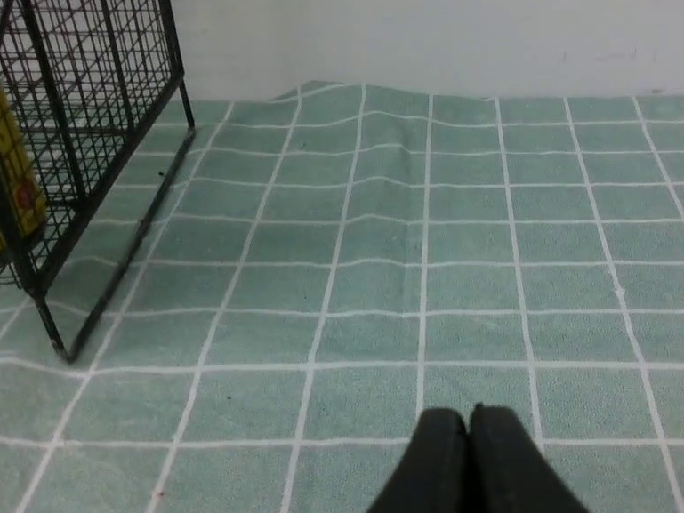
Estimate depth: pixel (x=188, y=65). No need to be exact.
Depth: 58 cm.
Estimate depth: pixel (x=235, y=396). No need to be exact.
Depth: 35 cm.
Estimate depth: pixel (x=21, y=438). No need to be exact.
Depth: 35 cm.
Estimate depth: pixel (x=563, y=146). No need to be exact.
Depth: 51 cm.
